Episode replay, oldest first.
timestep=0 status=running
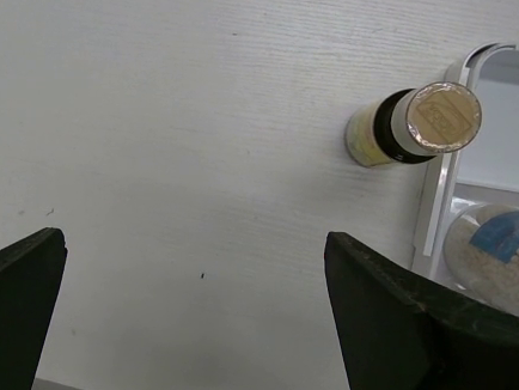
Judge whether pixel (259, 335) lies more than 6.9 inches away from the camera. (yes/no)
Yes.

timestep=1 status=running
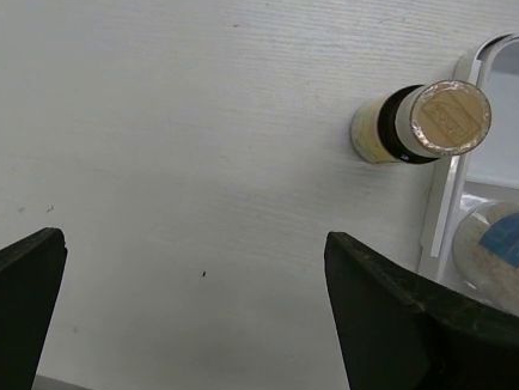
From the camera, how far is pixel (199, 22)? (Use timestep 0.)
13 inches.

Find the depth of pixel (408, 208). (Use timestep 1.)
13 inches.

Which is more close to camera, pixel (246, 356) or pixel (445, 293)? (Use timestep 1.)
Pixel (445, 293).

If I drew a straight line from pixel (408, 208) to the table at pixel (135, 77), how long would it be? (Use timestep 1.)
8 inches.

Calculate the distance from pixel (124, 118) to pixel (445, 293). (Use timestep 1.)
11 inches.

